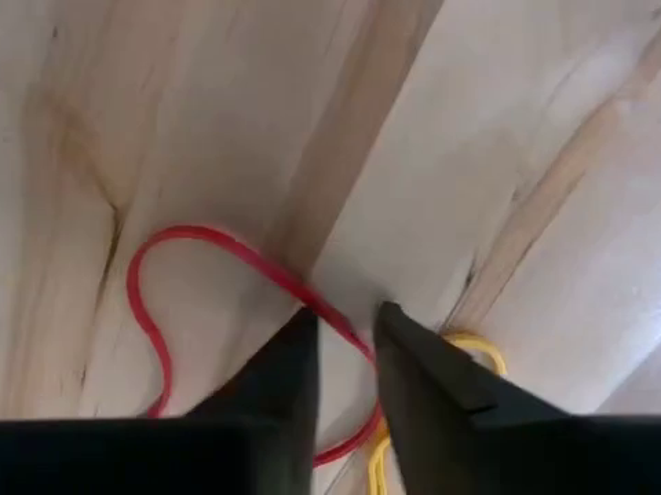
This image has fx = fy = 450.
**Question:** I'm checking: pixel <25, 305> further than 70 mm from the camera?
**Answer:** Yes

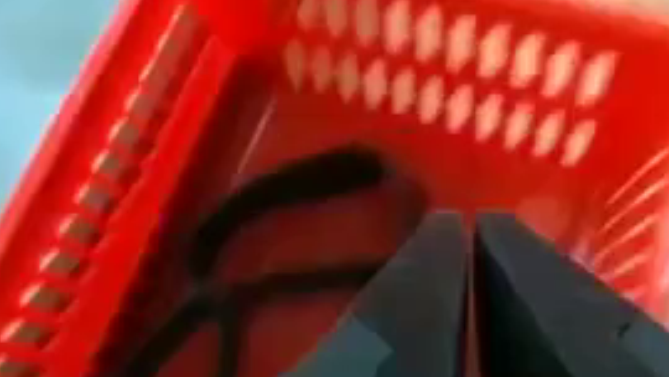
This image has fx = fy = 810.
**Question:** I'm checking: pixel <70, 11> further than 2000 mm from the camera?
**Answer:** No

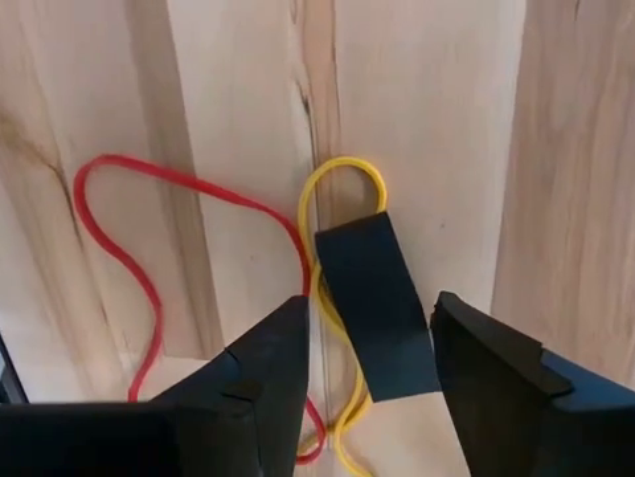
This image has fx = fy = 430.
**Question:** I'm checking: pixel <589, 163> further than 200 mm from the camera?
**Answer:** No

